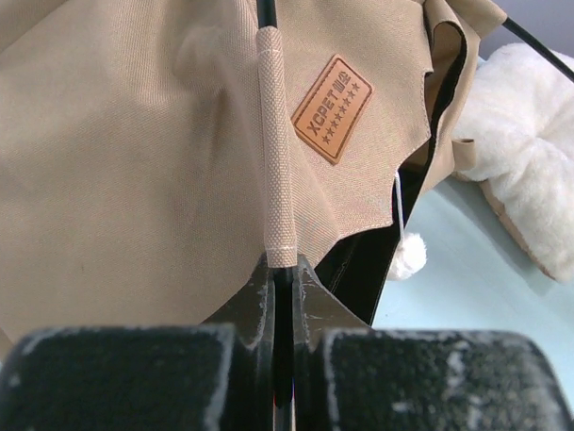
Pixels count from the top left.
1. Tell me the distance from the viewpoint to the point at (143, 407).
30 millimeters
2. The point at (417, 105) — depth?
201 millimeters
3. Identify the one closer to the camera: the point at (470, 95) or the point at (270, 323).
the point at (270, 323)
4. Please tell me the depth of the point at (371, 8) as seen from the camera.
197 millimeters
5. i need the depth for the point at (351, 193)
174 millimeters
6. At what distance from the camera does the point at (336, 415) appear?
31 millimeters
